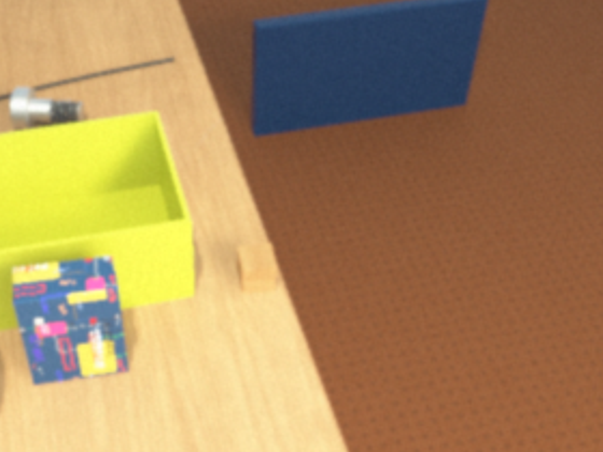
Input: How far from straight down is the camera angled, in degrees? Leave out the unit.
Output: 46
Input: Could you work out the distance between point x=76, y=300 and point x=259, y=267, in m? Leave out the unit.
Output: 0.122
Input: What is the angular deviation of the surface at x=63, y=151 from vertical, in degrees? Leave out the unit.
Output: 0
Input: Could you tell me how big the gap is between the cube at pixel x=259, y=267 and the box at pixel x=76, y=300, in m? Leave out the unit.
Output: 0.075
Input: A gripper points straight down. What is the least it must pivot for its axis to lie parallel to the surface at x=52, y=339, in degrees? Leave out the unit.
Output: 0
